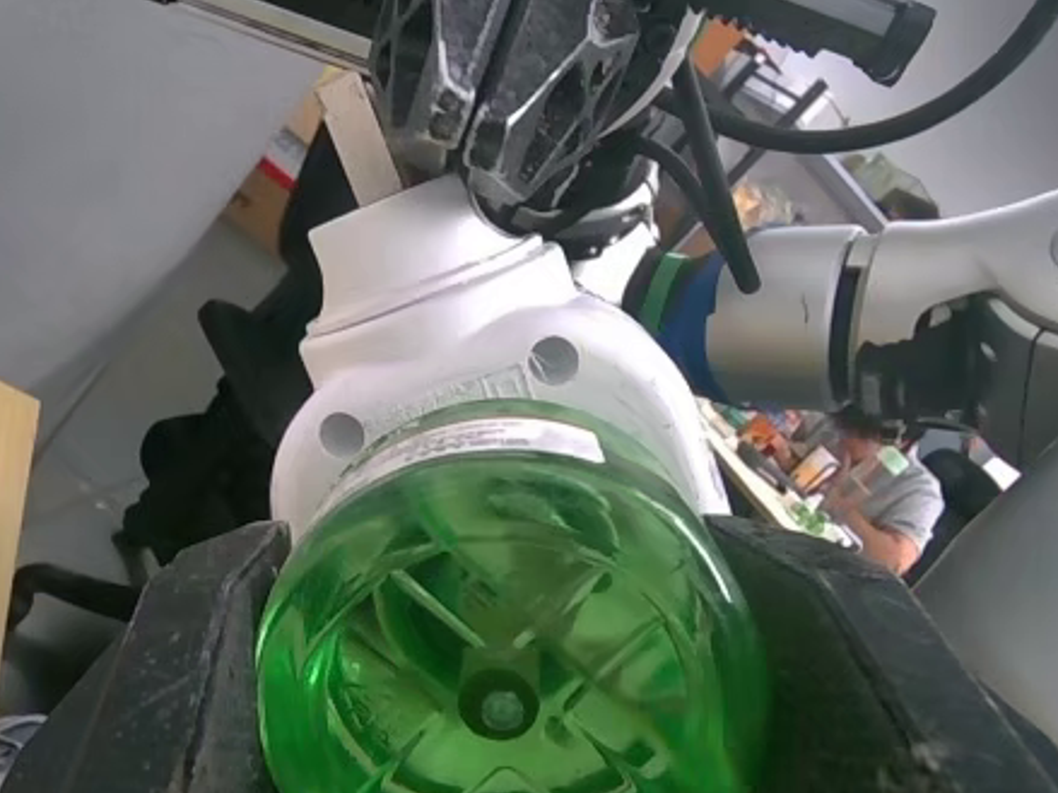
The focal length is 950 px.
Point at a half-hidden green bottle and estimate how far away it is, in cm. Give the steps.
Position in the image: (512, 683)
Opposite edges: (279, 788), (720, 559)
Size in pixels = sqrt((720 - 279)^2 + (788 - 559)^2) = 497 px
True size ≈ 4.3 cm
Distance = focal length * true size / size in pixels = 950 * 4.3 / 497 = 8.2 cm
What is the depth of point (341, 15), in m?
0.14
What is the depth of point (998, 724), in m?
0.06
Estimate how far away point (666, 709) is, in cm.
8.2
